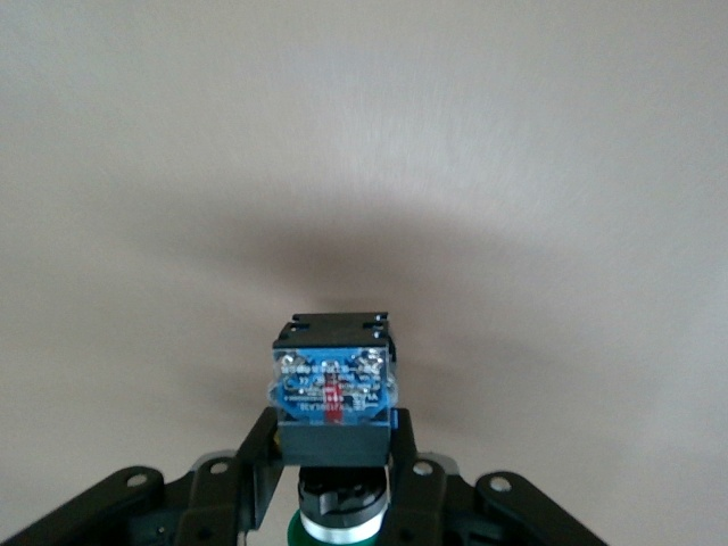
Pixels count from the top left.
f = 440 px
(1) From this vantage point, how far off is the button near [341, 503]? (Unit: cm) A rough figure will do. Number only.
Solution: 13
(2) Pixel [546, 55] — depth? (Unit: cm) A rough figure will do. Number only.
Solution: 18
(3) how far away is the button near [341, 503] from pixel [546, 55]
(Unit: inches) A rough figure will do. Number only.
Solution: 7
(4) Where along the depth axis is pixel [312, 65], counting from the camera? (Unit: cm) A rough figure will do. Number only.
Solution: 19
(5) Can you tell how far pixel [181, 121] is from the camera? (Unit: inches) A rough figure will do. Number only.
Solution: 8
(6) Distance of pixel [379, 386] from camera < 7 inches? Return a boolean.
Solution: True
